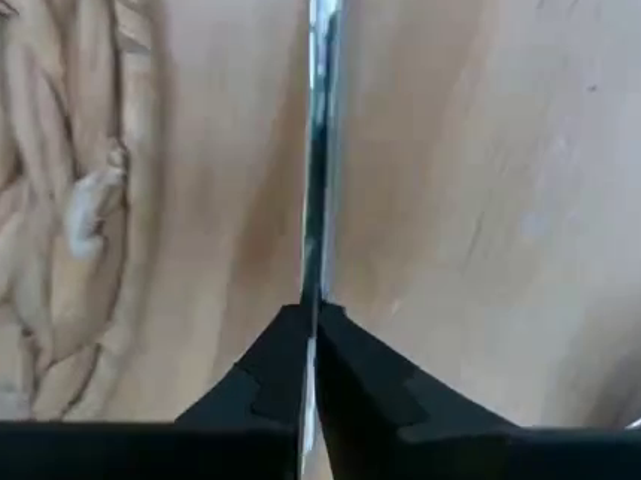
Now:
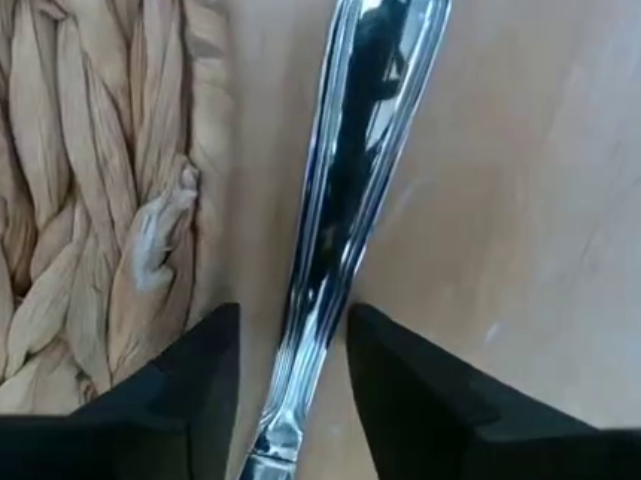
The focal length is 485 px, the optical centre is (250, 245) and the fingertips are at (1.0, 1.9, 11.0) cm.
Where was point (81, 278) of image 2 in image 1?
[25, 243]
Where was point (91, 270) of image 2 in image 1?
[34, 237]
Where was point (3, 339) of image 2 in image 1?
out of view
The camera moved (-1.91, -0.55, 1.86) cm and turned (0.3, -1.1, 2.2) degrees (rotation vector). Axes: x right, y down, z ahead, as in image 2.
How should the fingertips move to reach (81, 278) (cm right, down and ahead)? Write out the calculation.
In image 1: (25, 243)
Lens distortion: small
Without the rotation = (25, 243) rotated by (-0.3, 1.1, -2.2) degrees = (36, 254)
Disparity in x = 36 - 81 = -45 px
Pixels from centre = 36 - 250 = -214 px
Depth = (focal length * move right - pixels from centre * move ahead) / disparity = (485 * (-1.91) - (-214) * 1.86) / (-45) = (-926.35 - (-398.04)) / (-45) = -528.31 / (-45) = 11.7 cm
Right of the camera = (x - centre x) * depth / focal length = (81 - 250) * 11.7 / 485 = -4.1 cm
Down from the camera = (y - centre y) * depth / focal length = (278 - 245) * 11.7 / 485 = 0.8 cm
Offset = (right, down, depth) - fingertips = (-4.1, 0.8, 11.7) - (1.0, 1.9, 11.0) = (-5.1, -1.1, 0.7) cm
Between the fingers? no
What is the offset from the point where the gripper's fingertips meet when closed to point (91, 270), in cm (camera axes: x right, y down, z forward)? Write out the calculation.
In image 1: (34, 237)
Lens distortion: small
Without the rotation = (34, 237) rotated by (-0.3, 1.1, -2.2) degrees = (45, 248)
Disparity in x = 45 - 91 = -46 px
Pixels from centre = 45 - 250 = -205 px
Depth = (focal length * move right - pixels from centre * move ahead) / disparity = (485 * (-1.91) - (-205) * 1.86) / (-46) = (-926.35 - (-381.3)) / (-46) = -545.05 / (-46) = 11.8 cm
Right of the camera = (x - centre x) * depth / focal length = (91 - 250) * 11.8 / 485 = -3.9 cm
Down from the camera = (y - centre y) * depth / focal length = (270 - 245) * 11.8 / 485 = 0.6 cm
Offset = (right, down, depth) - fingertips = (-3.9, 0.6, 11.8) - (1.0, 1.9, 11.0) = (-4.9, -1.3, 0.8) cm
Between the fingers? maybe
